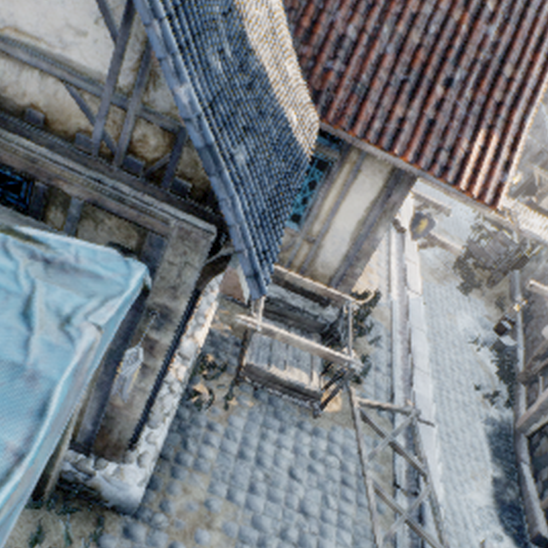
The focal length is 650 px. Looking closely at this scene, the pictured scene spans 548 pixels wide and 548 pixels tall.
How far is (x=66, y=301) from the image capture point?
15.1 feet

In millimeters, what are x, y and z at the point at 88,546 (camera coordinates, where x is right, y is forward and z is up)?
(-1859, 6333, -2765)

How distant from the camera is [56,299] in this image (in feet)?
15.0

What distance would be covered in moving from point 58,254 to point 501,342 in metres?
18.6

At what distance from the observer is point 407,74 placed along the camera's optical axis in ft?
33.0

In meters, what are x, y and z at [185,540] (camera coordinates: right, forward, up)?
(-0.99, 6.99, -2.99)

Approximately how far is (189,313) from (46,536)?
2595 mm

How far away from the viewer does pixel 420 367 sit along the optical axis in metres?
11.8

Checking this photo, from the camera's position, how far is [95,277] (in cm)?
498

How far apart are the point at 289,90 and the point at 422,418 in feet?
18.1

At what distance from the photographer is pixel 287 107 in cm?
787

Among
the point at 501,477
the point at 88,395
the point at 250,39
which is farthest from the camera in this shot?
the point at 501,477

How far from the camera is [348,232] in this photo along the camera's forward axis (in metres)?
10.9

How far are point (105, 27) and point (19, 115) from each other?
3.48 feet

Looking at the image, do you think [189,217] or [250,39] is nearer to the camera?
[189,217]

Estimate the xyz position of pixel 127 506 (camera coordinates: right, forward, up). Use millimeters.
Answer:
(-1586, 6890, -2546)

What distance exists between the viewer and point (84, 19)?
517 cm

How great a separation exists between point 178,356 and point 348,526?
3.20m

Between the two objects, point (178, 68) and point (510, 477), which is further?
point (510, 477)

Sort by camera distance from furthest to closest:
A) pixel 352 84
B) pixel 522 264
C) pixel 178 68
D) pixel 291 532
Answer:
pixel 522 264 > pixel 352 84 > pixel 291 532 > pixel 178 68

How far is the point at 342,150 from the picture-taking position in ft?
33.8

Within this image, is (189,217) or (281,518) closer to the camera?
(189,217)

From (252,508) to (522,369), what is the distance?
14863 mm
